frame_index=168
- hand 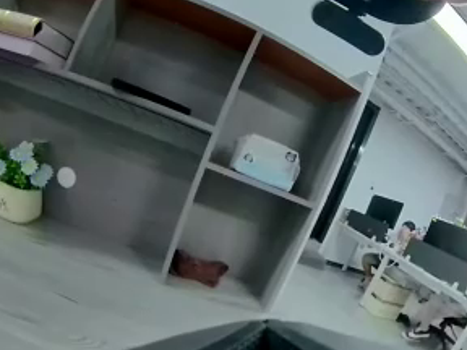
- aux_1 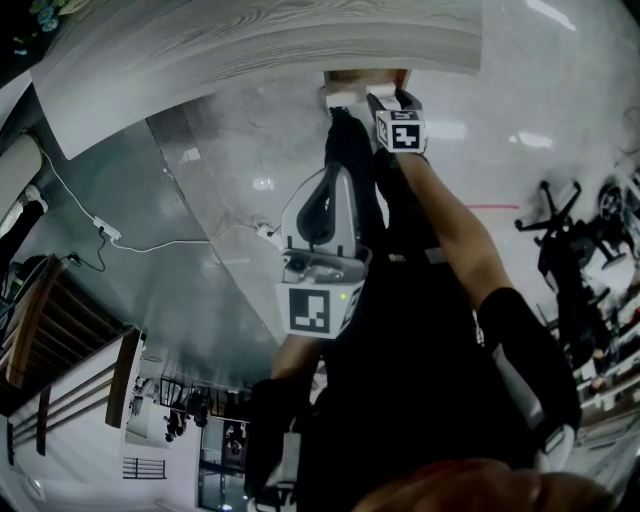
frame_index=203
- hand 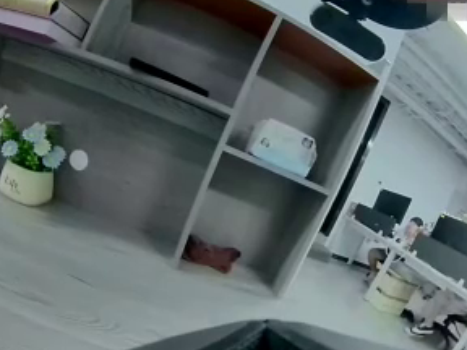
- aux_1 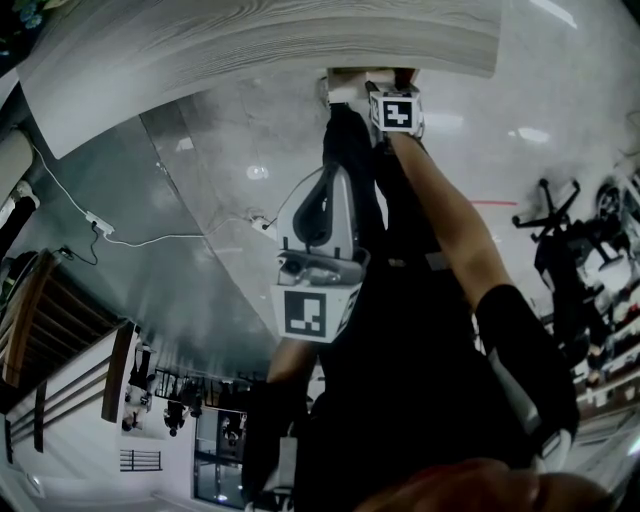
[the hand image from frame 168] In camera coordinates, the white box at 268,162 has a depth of five hundred one millimetres.
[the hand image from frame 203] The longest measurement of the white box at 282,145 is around one hundred forty-four millimetres.
